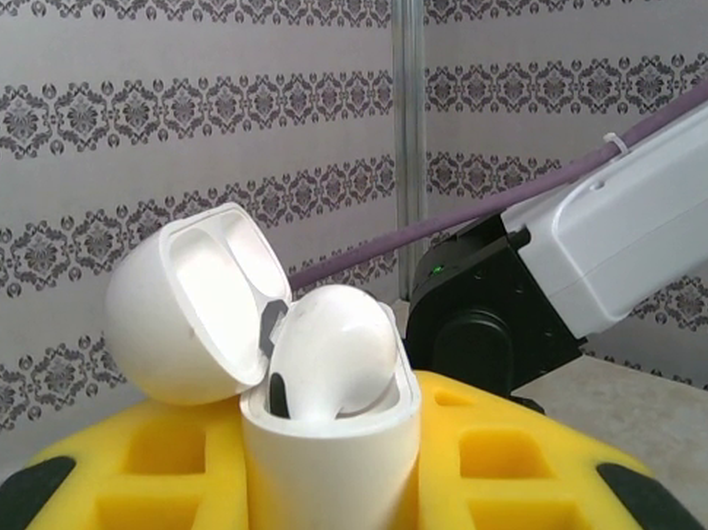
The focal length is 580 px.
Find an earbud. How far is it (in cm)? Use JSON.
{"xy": [332, 367], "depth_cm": 6.8}
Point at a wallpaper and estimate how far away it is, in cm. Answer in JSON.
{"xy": [130, 31], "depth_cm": 61.9}
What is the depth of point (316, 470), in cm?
6.0
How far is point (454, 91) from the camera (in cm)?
88.5
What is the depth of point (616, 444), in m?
0.555
